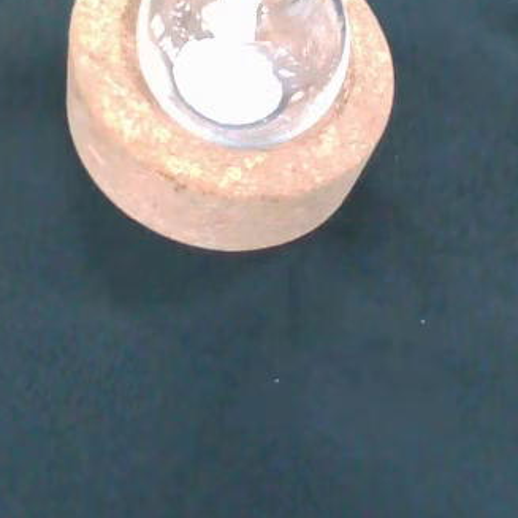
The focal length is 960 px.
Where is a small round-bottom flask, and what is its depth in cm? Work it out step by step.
Pixel: (241, 16)
Endpoints: (138, 31), (347, 31)
Size in the image = 347 - 138 = 209 px
Actual size ~ 4.9 cm
Depth = focal length * actual size / size in the image = 960 * 4.9 / 209 = 22.5 cm
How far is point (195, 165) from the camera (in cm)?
21.7
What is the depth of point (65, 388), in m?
0.218
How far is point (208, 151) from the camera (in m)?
0.219
